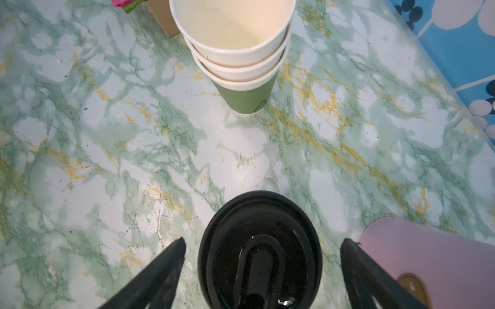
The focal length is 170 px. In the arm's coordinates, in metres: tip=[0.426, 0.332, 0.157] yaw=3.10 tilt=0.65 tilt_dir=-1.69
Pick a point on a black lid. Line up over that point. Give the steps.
Black lid: pixel (260, 256)
Going straight down, the gripper lands at: (256, 238)
Offset right in the picture: about 0.002 m
Offset up in the picture: about -0.010 m
Picture right, in the arm's axes = (cos(yaw), sin(yaw)) = (cos(3.10), sin(3.10)) = (-0.999, 0.042)
Picture up, in the arm's axes = (-sin(yaw), cos(yaw)) = (-0.042, -0.999)
Move = offset right * picture right + offset up * picture up = 0.002 * (-0.999, 0.042) + (-0.010) * (-0.042, -0.999) = (-0.002, 0.010) m
Target = tip + move = (0.426, 0.332) + (-0.002, 0.010) = (0.424, 0.342) m
Distance to move = sqrt((-0.002)^2 + 0.010^2) = 0.010 m
Lined up already (within 0.02 m)? 0.010 < 0.02, so yes
